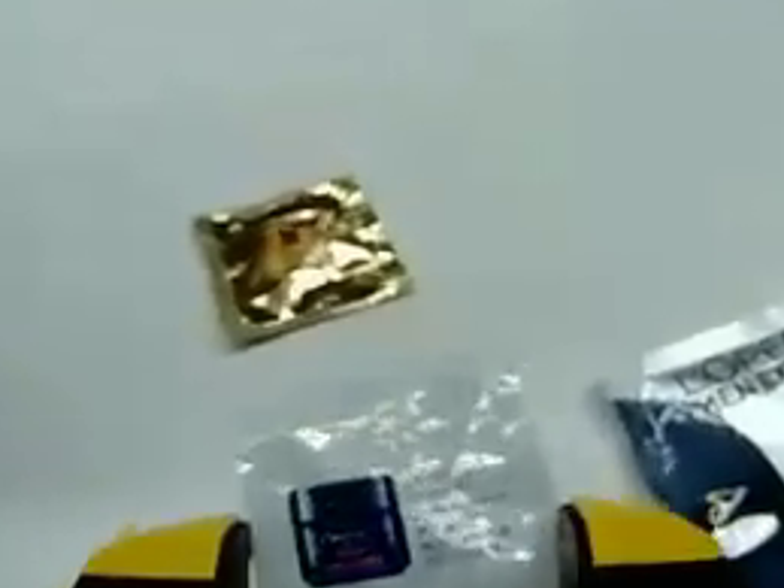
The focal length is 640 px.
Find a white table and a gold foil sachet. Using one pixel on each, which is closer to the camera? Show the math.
White table: pixel (622, 71), depth ≈ 32.2 cm
Gold foil sachet: pixel (304, 259), depth ≈ 22.3 cm
Depths: 22.3 < 32.2
Closer to the camera: gold foil sachet
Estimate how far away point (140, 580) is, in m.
0.08
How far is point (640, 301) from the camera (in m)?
0.21
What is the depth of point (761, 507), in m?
0.14
